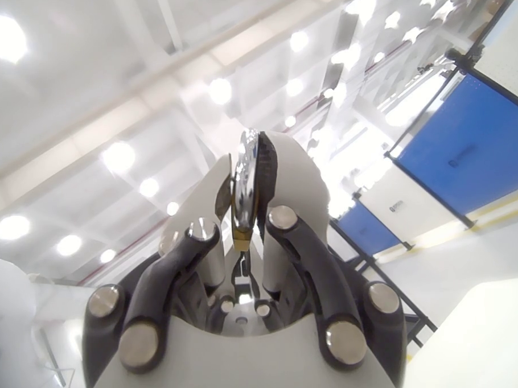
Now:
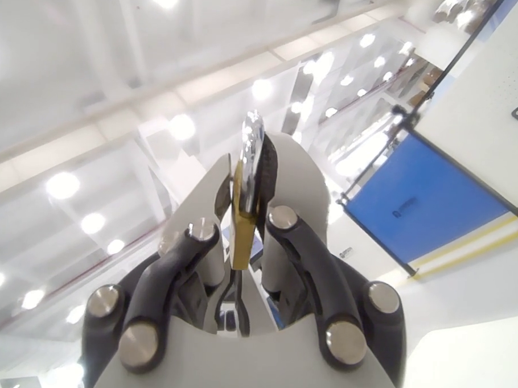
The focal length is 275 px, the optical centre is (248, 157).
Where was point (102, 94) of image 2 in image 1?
[143, 64]
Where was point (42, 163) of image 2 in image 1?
[99, 136]
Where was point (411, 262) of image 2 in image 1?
[469, 213]
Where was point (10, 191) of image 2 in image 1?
[75, 163]
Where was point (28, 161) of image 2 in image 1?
[87, 135]
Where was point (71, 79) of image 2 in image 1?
[112, 53]
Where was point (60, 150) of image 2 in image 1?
[112, 123]
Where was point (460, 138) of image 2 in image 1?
out of view
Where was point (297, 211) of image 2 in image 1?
moved
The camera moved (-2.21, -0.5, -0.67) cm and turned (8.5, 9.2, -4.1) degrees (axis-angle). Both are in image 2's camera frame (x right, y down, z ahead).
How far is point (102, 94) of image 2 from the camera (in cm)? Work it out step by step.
Same point in image 1: (143, 64)
Lens distortion: small
With the camera's turn undone = (143, 64) rotated by (-8.5, -9.2, 4.1) degrees = (100, 93)
Parallax in x = 100 - 102 = -2 px, too small to triangulate
Depth by eye ≈ 355.9 cm
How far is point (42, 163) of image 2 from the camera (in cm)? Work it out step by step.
Same point in image 1: (99, 136)
Lens distortion: small
With the camera's turn undone = (99, 136) rotated by (-8.5, -9.2, 4.1) degrees = (37, 163)
Parallax in x = 37 - 42 = -5 px, too small to triangulate
Depth by eye ≈ 298.2 cm
